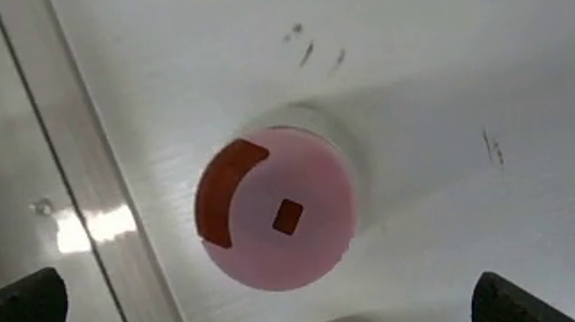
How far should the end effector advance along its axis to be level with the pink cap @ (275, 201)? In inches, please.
1.8 inches
